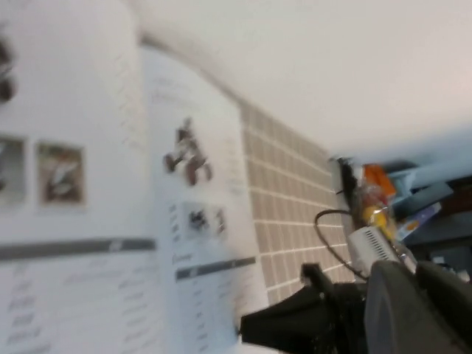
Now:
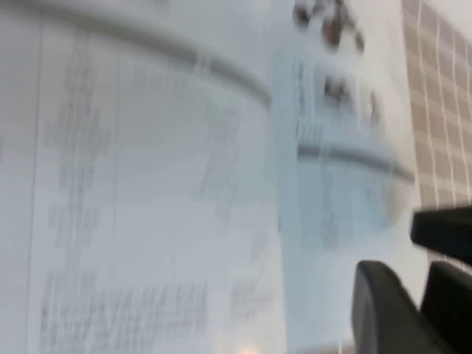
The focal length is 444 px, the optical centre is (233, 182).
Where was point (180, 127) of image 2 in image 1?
[98, 303]
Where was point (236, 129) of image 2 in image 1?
[137, 284]
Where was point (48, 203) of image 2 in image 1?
out of view
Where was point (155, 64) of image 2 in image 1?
[76, 257]
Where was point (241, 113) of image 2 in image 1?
[140, 269]
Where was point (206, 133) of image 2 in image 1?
[116, 299]
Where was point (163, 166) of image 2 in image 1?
[88, 342]
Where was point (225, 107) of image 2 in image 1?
[128, 269]
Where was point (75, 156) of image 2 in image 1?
out of view
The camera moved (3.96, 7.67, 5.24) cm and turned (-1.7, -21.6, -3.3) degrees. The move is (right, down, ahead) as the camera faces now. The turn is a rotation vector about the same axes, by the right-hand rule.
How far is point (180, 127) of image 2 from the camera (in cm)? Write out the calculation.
Same point in image 1: (98, 303)
Lens distortion: small
Without the rotation = (98, 303) rotated by (1.7, 21.6, 3.3) degrees = (264, 281)
Shift in y = 281 − 127 = 154 px
Pixels from centre = 281 − 182 = 99 px
Depth = (focal length × move down − pixels from centre × move ahead) / shift = (444 × 7.67 − 99 × 5.24) / 154 = (3405.48 − 518.76) / 154 = 2886.72 / 154 = 18.7 cm
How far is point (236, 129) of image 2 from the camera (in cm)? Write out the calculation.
Same point in image 1: (137, 284)
Lens distortion: small
Without the rotation = (137, 284) rotated by (1.7, 21.6, 3.3) degrees = (301, 268)
Shift in y = 268 − 129 = 139 px
Pixels from centre = 268 − 182 = 86 px
Depth = (focal length × move down − pixels from centre × move ahead) / shift = (444 × 7.67 − 86 × 5.24) / 139 = (3405.48 − 450.64) / 139 = 2954.84 / 139 = 21.3 cm
